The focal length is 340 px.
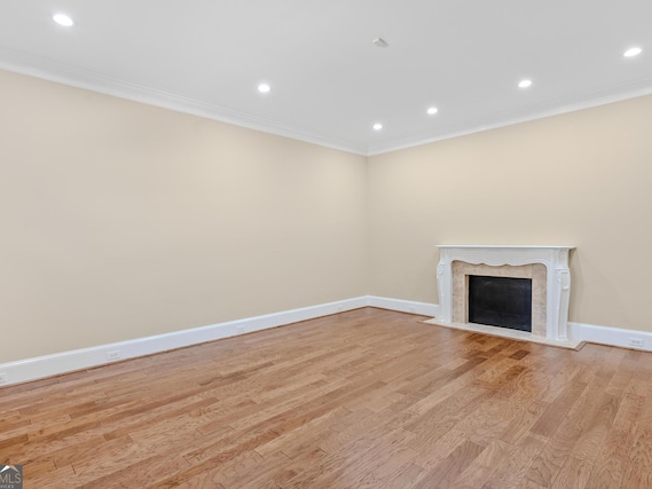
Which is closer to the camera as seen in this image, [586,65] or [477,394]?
[477,394]

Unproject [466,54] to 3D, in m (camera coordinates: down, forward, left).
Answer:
(-1.73, 3.14, -1.28)

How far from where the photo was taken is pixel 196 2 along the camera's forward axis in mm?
2366

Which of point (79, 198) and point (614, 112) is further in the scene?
point (614, 112)

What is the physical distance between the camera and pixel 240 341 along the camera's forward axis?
425 cm

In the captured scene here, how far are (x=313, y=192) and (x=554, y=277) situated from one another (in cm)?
347

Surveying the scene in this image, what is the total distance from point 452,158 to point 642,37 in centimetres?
248

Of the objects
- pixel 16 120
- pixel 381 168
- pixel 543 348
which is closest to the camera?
pixel 16 120

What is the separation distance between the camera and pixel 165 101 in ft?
12.7

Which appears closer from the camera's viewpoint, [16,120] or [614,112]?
[16,120]

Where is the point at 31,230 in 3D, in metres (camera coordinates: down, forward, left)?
(-0.13, 3.04, 2.70)

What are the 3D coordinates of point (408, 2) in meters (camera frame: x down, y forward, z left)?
(-1.71, 2.42, -0.58)

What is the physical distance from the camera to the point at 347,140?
231 inches

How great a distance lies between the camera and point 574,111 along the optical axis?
419cm

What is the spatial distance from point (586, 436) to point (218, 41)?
391cm

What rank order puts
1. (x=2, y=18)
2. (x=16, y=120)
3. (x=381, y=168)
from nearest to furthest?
(x=2, y=18) → (x=16, y=120) → (x=381, y=168)

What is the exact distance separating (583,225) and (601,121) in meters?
1.20

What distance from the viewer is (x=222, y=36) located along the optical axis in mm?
2767

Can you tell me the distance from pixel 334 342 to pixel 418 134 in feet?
11.6

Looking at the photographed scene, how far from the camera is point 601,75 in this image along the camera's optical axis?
11.7ft

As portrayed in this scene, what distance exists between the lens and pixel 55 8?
2.38m

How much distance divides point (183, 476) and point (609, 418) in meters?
2.75

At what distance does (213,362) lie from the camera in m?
3.54
